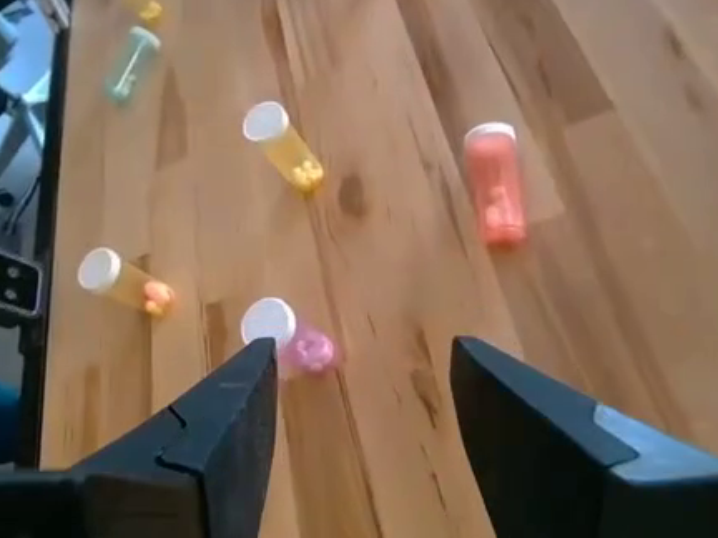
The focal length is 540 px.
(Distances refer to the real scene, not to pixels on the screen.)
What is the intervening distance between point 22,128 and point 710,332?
2.122 meters

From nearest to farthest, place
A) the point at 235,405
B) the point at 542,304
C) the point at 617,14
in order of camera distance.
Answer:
the point at 235,405 → the point at 542,304 → the point at 617,14

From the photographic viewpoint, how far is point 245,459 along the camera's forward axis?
73mm

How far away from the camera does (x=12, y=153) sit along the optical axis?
6.054 ft

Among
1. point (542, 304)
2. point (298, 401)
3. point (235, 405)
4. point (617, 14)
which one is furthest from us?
point (617, 14)

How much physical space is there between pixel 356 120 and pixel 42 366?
283mm

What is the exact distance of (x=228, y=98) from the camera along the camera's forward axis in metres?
0.409

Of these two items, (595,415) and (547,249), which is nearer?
(595,415)

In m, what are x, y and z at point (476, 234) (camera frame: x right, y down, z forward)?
(0.064, -0.019, 0.300)

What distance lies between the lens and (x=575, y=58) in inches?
12.59

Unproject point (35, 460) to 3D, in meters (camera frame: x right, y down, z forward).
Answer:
(-0.218, 0.129, 0.346)

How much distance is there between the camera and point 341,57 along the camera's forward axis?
15.11 inches

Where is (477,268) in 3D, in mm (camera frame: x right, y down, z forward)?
(63, -1, 293)

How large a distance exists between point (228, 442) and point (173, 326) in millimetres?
302

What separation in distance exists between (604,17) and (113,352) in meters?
0.374

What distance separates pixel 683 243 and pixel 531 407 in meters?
0.229

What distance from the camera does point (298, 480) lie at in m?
0.282

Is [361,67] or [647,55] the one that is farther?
[361,67]

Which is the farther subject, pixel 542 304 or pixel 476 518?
pixel 542 304

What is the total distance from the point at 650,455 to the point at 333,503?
234mm

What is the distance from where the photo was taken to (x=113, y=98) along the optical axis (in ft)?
1.484

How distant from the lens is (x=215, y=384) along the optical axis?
79 millimetres

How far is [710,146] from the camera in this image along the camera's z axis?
277 mm
